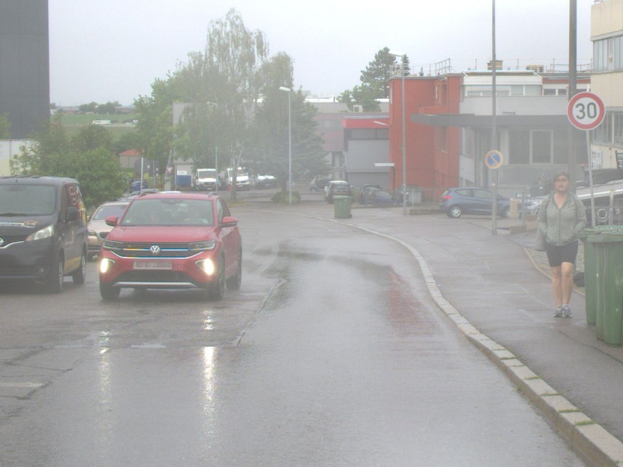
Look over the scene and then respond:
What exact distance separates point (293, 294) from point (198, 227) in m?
1.71

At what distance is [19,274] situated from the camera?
2415 cm

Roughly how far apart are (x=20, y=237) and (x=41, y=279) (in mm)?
754

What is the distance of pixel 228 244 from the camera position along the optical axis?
23.1 metres

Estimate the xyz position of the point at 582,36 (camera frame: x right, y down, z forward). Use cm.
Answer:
(421, -306, 2452)

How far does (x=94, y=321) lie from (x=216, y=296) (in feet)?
14.0

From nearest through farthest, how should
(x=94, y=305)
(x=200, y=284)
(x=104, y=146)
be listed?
(x=94, y=305), (x=200, y=284), (x=104, y=146)

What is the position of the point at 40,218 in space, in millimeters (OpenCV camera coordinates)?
(-4162, -236, 24441)

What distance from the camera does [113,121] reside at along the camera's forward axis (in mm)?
57284

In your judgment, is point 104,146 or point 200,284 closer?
point 200,284

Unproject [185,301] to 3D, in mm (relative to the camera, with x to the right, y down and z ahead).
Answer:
(-1803, 959, 22720)

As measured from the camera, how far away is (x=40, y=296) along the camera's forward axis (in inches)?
905

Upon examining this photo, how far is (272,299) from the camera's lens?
22.8 meters

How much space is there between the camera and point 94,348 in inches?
622

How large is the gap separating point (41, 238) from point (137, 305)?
3543 mm

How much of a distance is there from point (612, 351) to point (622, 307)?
414 mm

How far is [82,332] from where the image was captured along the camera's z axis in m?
17.5

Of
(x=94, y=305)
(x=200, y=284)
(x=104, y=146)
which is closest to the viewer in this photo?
(x=94, y=305)

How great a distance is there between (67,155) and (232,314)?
2813 cm

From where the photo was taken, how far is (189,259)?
2270cm

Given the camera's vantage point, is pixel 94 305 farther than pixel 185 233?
No

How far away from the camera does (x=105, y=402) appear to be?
11466mm
